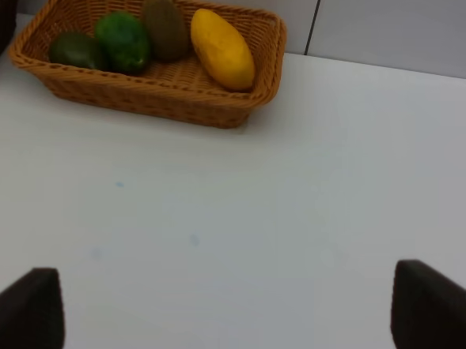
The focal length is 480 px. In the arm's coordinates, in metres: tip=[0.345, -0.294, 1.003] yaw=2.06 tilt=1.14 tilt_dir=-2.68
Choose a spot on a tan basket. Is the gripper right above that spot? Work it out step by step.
Tan basket: pixel (150, 102)
Going straight down, the gripper lands: below the image
Gap right in the image ≈ -0.045 m
Gap up in the image ≈ 0.359 m
Image right, in the arm's axes = (cos(yaw), sin(yaw)) = (cos(2.06), sin(2.06)) = (-0.470, 0.883)
Image up, in the arm's axes = (-sin(yaw), cos(yaw)) = (-0.883, -0.470)
Move = gap right * image right + gap up * image up = -0.045 * (-0.470, 0.883) + 0.359 * (-0.883, -0.470) = (-0.296, -0.208) m
Target = tip + move = (0.345, -0.294) + (-0.296, -0.208) = (0.049, -0.502) m
Distance to move = sqrt((-0.296)^2 + (-0.208)^2) = 0.362 m
Lined up (within 0.02 m)? 0.362 >= 0.02, so no
